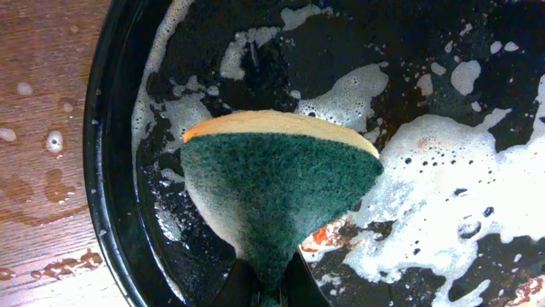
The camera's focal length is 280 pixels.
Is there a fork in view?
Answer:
No, there is no fork in view.
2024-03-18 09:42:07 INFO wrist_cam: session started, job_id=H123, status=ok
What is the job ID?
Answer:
H123
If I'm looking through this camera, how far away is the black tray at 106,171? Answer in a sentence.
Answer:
The black tray at 106,171 lies at roughly 13.4 centimeters from the camera.
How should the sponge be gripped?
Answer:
Pinch it firmly enough that it doesn't slip, since it is soft and will squash.
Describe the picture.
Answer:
A gripper is pinching a sponge with a dark green scouring side over a wet, soapy black pan or tray on a wooden surface.
